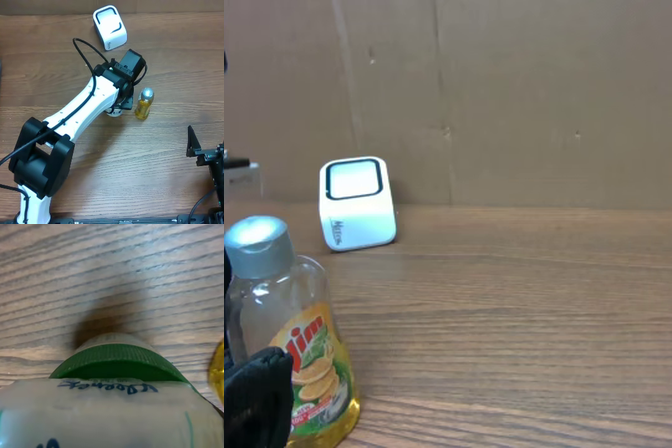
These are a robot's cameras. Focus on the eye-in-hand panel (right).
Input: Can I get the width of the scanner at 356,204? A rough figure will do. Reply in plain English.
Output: Width-wise, the scanner at 356,204 comes in at 88 mm.
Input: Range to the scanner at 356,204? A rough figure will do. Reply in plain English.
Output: The camera is separated from the scanner at 356,204 by 512 mm.
